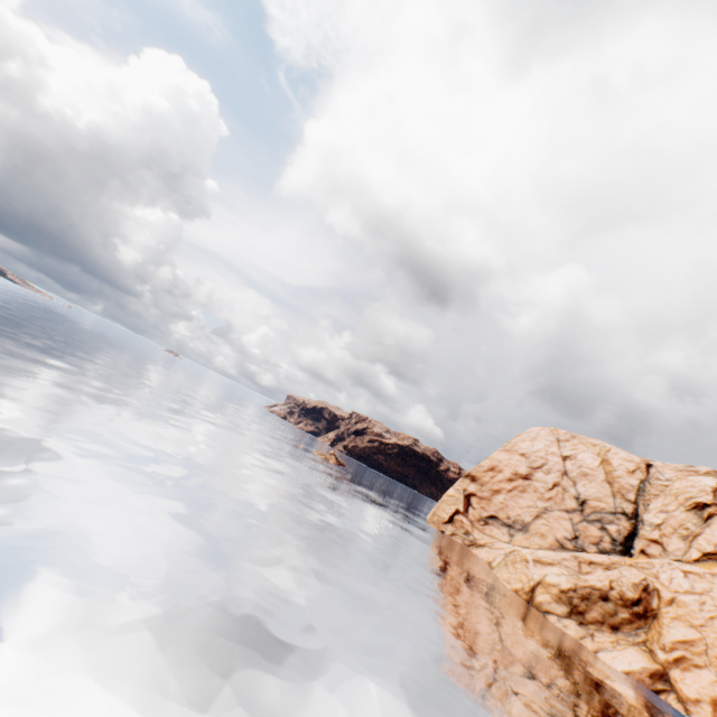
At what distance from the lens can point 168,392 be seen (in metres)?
64.8

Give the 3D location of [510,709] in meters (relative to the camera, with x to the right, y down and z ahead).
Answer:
(7.01, 16.21, 16.55)

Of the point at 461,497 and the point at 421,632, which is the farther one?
the point at 461,497

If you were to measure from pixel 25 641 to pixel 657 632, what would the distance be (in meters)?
47.0

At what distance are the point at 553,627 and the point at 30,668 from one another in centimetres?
4116

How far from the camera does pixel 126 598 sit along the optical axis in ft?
39.1

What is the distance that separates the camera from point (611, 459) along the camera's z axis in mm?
63375

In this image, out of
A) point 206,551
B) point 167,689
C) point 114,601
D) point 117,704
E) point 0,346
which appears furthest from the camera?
point 0,346

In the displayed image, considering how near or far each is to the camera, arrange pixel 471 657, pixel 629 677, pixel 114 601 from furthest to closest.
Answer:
pixel 629 677 > pixel 471 657 > pixel 114 601

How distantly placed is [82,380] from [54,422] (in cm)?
2025

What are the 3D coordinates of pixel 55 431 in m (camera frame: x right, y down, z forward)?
(-19.22, 4.65, 22.73)

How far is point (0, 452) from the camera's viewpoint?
17219 millimetres

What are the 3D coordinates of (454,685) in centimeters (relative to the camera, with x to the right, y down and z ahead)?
(436, 1487, 1633)

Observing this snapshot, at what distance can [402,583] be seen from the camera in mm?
26156

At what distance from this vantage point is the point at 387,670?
1496 cm

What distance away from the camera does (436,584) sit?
1176 inches

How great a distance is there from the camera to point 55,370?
39.2m

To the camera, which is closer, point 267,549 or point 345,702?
point 345,702

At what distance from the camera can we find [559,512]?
61.8 metres

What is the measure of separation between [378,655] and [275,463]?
34.2m

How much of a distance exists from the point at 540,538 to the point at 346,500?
36.0 metres

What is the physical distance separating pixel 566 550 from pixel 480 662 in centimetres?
4684

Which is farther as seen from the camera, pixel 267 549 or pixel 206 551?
pixel 267 549
